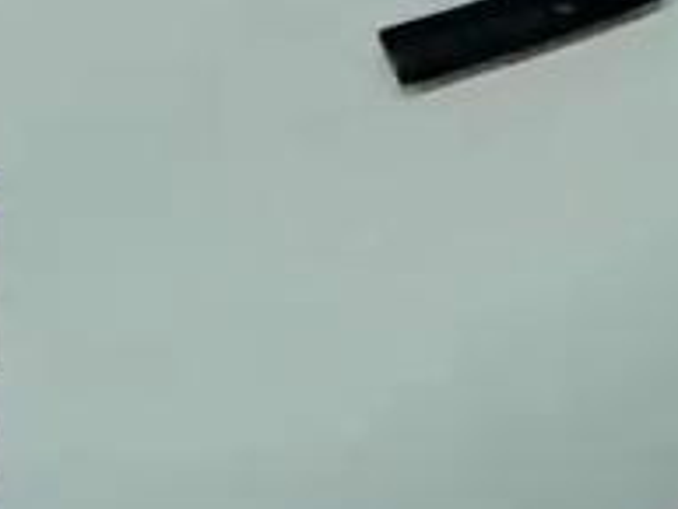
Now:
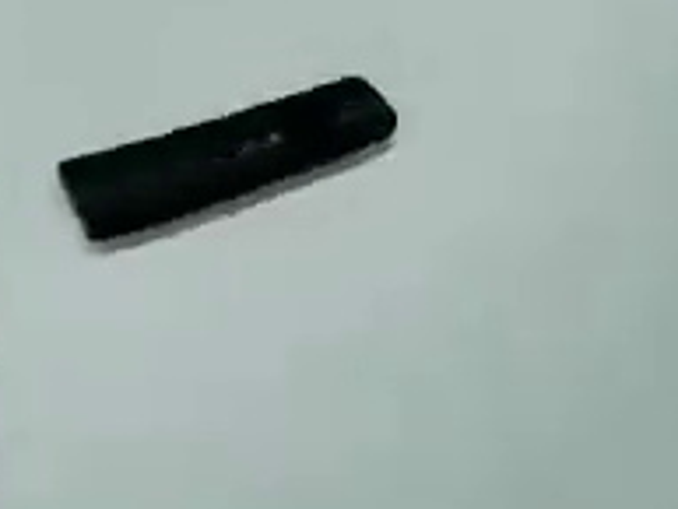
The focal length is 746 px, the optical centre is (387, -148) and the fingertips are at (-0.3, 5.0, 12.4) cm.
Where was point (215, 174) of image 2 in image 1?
[505, 33]
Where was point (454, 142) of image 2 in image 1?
out of view
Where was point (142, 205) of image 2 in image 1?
[443, 58]
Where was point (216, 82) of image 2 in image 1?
out of view
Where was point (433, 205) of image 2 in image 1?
out of view
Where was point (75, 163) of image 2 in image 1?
[390, 30]
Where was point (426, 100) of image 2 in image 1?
out of view
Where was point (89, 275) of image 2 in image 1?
[400, 113]
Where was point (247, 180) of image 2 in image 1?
[535, 37]
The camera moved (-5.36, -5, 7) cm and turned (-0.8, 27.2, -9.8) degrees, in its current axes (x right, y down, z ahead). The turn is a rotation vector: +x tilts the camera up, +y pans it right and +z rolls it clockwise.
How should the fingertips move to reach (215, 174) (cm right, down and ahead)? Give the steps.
Match in image 1: (505, 33)
Lens distortion: too large to triangulate
Depth ≈ 26.8 cm
Right of the camera ≈ -6.8 cm
Down from the camera ≈ 12.6 cm
Offset = (right, down, depth) - fingertips = (-6.8, 12.6, 26.8) - (-0.3, 5.0, 12.4) = (-6.5, 7.6, 14.4) cm
Between the fingers? no
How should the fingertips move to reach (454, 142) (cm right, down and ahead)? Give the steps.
Match in image 1: out of view, so can't triangulate
Depth ≈ 33.2 cm
Right of the camera ≈ 3.2 cm
Down from the camera ≈ 13.7 cm
Offset = (right, down, depth) - fingertips = (3.2, 13.7, 33.2) - (-0.3, 5.0, 12.4) = (3.5, 8.7, 20.8) cm
Between the fingers? no
